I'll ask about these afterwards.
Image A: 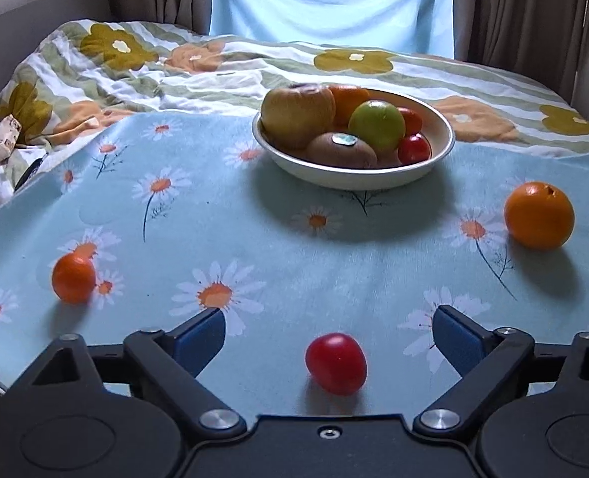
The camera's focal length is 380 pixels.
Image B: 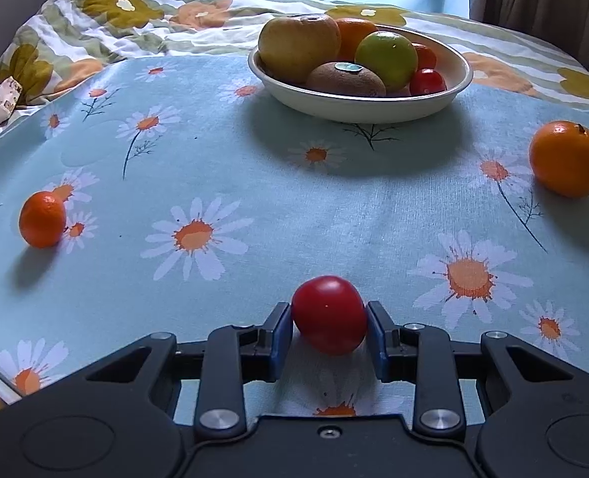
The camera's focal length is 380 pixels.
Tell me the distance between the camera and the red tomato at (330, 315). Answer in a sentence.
The camera depth at the red tomato at (330, 315) is 13.9 cm.
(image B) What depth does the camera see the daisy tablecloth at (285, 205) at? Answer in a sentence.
The depth of the daisy tablecloth at (285, 205) is 22.4 cm.
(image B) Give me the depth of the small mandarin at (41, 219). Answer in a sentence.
The range from the camera to the small mandarin at (41, 219) is 19.8 cm.
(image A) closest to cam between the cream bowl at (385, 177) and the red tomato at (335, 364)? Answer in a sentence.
Between the cream bowl at (385, 177) and the red tomato at (335, 364), the lens is nearest to the red tomato.
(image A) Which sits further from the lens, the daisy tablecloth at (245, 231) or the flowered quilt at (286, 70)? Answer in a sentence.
Ranking the flowered quilt at (286, 70) and the daisy tablecloth at (245, 231) by depth, the farther comes out as the flowered quilt.
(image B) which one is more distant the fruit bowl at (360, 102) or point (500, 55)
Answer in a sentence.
Depth comparison of the fruit bowl at (360, 102) and point (500, 55): the farther is point (500, 55).
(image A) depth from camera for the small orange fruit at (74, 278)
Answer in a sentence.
The distance from the camera to the small orange fruit at (74, 278) is 23.0 cm.
